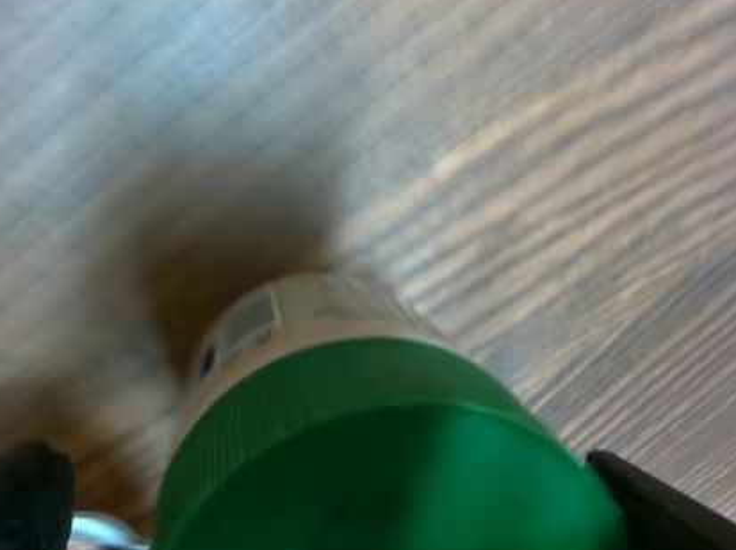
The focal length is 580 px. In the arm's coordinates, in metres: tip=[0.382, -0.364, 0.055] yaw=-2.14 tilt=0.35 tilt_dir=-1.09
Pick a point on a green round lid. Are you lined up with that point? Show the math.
Green round lid: pixel (371, 474)
Going straight down, the gripper lands at: (311, 476)
Error right in the image ~ 0.002 m
Error up in the image ~ 0.015 m
Image right, in the arm's axes = (cos(yaw), sin(yaw)) = (cos(-2.14), sin(-2.14)) = (-0.539, -0.842)
Image up, in the arm's axes = (-sin(yaw), cos(yaw)) = (0.842, -0.539)
Move = error right * image right + error up * image up = 0.002 * (-0.539, -0.842) + 0.015 * (0.842, -0.539) = (0.012, -0.010) m
Goal = tip + move = (0.382, -0.364) + (0.012, -0.010) = (0.394, -0.374) m
Distance to move = sqrt(0.012**2 + (-0.010)**2) = 0.016 m
Lined up (within 0.02 m)? 0.016 < 0.02, so yes
